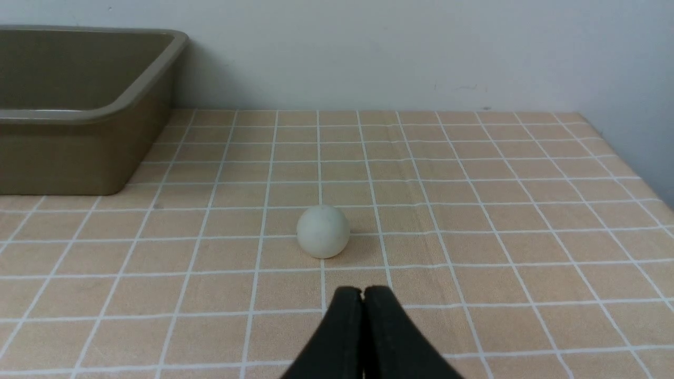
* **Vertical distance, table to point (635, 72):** 51 millimeters.
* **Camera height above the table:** 237 millimeters.
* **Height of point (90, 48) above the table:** 80 millimeters.
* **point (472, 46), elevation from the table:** 80 millimeters.
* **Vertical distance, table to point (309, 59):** 64 millimeters.
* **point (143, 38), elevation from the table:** 92 millimeters.
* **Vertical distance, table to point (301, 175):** 0 millimeters.
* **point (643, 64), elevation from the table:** 61 millimeters.
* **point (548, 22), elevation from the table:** 107 millimeters.
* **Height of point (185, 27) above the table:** 97 millimeters.
